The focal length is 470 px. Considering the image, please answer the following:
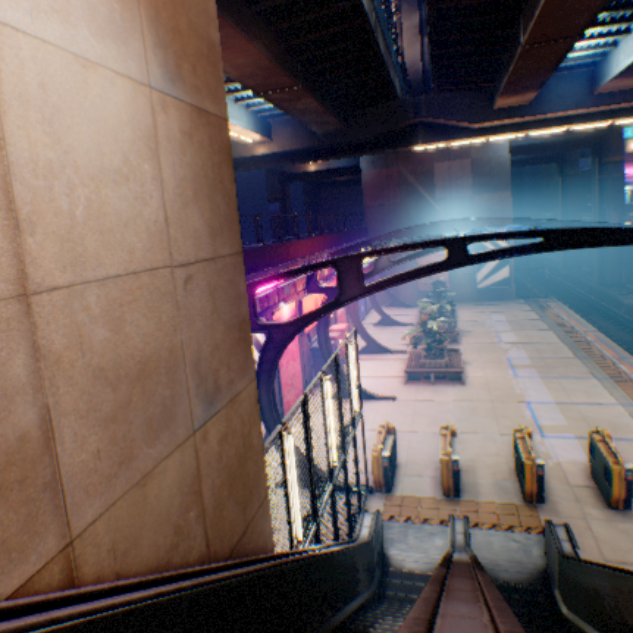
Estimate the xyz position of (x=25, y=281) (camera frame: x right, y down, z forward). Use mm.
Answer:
(-1632, -205, 2591)

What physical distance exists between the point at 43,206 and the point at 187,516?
2.84 m

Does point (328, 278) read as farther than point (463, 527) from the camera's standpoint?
Yes

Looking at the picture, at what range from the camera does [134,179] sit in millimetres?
3523

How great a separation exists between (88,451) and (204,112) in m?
3.34

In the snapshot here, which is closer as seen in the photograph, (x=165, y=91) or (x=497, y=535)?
(x=165, y=91)

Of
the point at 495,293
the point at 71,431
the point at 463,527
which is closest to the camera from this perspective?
the point at 71,431

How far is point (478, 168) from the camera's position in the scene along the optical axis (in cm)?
3870

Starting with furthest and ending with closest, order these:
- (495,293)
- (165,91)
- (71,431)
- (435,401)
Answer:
(495,293) → (435,401) → (165,91) → (71,431)

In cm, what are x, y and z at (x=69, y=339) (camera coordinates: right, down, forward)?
(-153, 14, 290)

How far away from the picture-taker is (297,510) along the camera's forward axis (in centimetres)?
739

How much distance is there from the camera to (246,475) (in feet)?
17.7

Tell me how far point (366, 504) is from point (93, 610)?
1187 cm

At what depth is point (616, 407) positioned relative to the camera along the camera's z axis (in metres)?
18.1

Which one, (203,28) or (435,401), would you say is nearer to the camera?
(203,28)

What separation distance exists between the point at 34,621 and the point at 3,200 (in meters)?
2.02

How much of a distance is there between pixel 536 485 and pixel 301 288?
12.7 m

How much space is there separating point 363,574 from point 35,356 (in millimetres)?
8307

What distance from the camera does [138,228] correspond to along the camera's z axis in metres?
3.57

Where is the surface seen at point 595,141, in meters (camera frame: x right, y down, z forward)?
(24.28, -15.36, 40.55)

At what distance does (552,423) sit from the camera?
17225 mm

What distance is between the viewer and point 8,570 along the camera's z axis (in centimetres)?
250

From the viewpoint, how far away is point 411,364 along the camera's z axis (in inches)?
911
